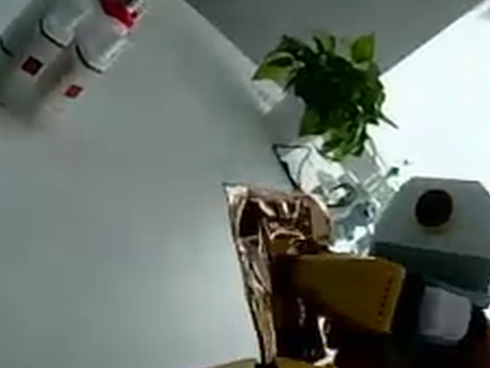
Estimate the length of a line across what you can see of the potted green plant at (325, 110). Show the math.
Physical span ≈ 34.2 cm
Opposite edges: (311, 40), (335, 159)
Span in pixels = √((335 - 311)² + (159 - 40)²) = 121 px
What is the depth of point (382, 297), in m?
0.15
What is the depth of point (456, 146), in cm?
239.0
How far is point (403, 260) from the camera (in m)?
0.24
